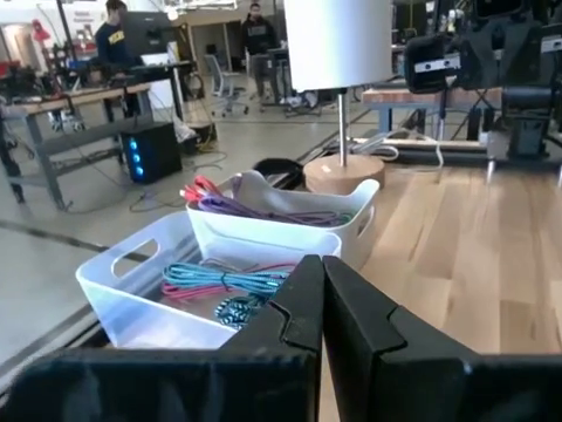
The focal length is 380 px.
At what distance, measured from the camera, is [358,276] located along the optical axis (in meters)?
0.090

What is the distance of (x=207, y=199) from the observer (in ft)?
1.330

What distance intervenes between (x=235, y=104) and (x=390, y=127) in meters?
4.352

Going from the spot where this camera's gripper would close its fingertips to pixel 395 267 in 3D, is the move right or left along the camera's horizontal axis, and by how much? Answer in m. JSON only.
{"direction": "right", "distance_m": 0.115}

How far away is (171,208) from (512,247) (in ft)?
9.200

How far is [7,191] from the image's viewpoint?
147.38 inches

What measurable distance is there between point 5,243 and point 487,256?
3.164m

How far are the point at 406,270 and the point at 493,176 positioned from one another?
34.6 centimetres

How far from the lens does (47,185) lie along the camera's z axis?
10.331 ft

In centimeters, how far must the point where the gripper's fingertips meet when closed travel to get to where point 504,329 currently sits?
28.5

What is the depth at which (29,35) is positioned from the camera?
3973 millimetres

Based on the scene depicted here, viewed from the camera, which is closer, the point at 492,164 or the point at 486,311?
the point at 486,311

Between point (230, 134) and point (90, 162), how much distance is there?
1.942 meters

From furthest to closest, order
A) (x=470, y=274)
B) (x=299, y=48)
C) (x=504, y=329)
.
(x=299, y=48)
(x=470, y=274)
(x=504, y=329)

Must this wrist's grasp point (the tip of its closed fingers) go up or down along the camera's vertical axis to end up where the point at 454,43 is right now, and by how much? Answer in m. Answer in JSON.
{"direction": "up", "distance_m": 0.199}

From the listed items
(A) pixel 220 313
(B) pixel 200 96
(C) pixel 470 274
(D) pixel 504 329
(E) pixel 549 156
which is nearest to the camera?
(A) pixel 220 313

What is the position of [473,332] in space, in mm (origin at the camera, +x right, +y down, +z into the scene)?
(165, 104, 319)

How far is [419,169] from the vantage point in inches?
28.09

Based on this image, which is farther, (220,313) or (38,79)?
(38,79)

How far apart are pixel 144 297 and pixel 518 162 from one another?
2.085 feet

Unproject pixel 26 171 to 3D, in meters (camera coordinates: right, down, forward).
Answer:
(-2.348, -0.362, 3.519)

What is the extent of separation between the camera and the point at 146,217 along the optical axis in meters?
2.876

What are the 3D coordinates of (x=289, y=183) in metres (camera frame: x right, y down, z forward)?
(0.016, -0.048, 0.663)

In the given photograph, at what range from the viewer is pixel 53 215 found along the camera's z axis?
311.9 centimetres

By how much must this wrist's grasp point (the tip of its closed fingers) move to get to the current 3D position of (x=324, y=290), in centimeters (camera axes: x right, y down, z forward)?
(-0.2, -0.2, -2.4)

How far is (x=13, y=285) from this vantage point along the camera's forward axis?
7.101 ft

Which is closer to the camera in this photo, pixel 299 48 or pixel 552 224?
pixel 552 224
